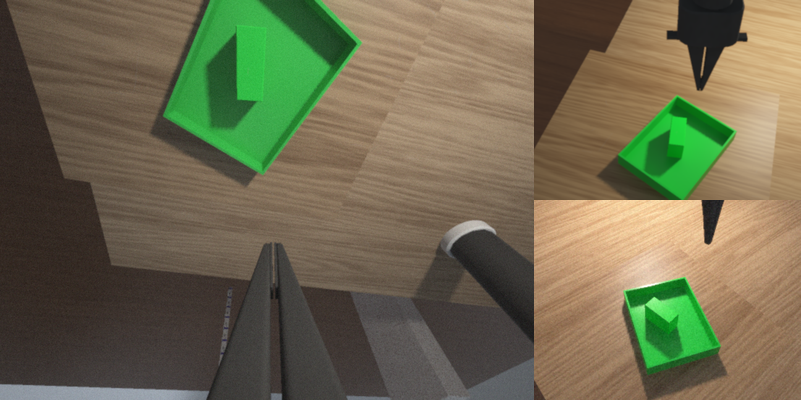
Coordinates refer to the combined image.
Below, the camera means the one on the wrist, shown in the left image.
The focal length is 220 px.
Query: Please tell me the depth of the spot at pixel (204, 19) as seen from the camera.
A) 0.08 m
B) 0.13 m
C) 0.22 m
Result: C
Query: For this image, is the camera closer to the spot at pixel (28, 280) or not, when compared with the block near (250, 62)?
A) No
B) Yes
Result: A
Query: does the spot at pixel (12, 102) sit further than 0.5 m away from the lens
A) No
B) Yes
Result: B
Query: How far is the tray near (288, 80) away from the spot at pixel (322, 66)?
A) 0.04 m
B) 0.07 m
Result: A
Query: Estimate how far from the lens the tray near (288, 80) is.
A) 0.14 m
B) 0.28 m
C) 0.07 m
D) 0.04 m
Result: B
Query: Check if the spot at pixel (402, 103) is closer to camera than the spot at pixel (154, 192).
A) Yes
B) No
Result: A
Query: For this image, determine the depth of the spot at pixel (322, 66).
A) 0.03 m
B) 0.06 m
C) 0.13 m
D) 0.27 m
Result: D
